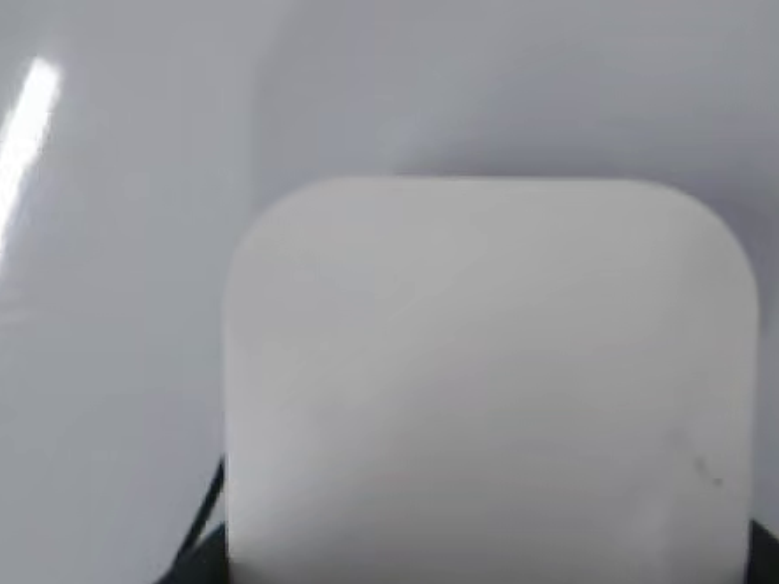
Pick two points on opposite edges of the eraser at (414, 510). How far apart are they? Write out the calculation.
Actual span ≈ 6.0 cm
Opposite edges: (225, 510), (749, 510)
Span in the image = 749 - 225 = 524 px
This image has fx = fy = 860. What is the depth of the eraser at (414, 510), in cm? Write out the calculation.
Distance from the camera = focal length * actual span / span in the image = 860 * 6.0 / 524 = 9.8 cm
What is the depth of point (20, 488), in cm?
15.5
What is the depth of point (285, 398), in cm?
9.8
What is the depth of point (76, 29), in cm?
13.3
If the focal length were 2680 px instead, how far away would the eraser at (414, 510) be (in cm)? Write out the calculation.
Distance from the camera = focal length * actual span / span in the image = 2680 * 6.0 / 524 = 30.7 cm
